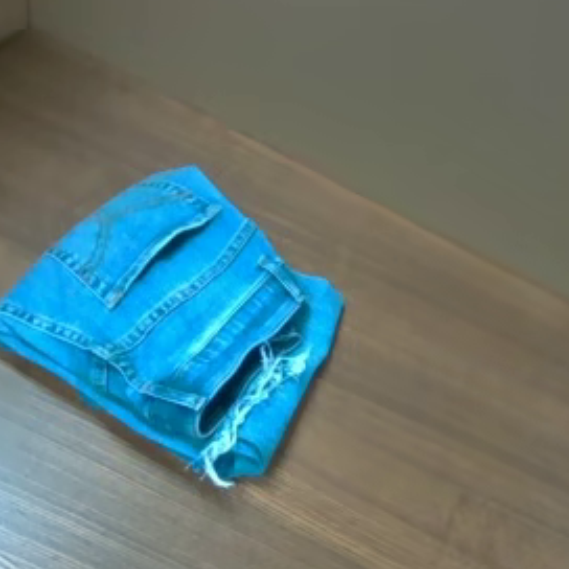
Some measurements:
[INFO] the jeans near (170, 319) observed depth: 52 centimetres
[INFO] width of the jeans near (170, 319): 23 centimetres
